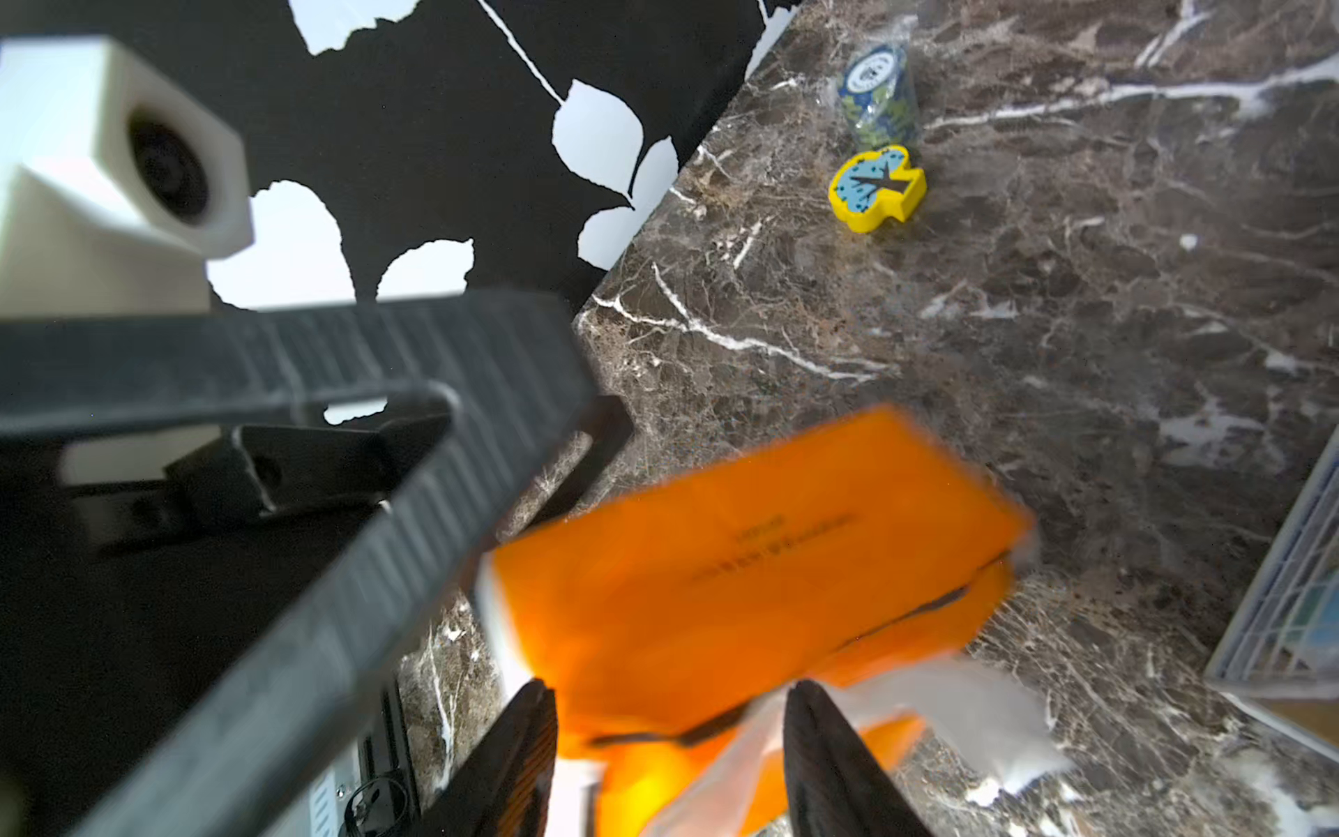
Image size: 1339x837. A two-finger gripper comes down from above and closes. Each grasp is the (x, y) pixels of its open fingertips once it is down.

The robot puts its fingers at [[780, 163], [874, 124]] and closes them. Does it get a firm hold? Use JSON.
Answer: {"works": false, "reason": "finger_hits_object"}

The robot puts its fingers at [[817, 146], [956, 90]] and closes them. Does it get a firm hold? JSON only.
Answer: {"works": true}

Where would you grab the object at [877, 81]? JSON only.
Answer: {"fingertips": [[816, 160], [960, 101]]}

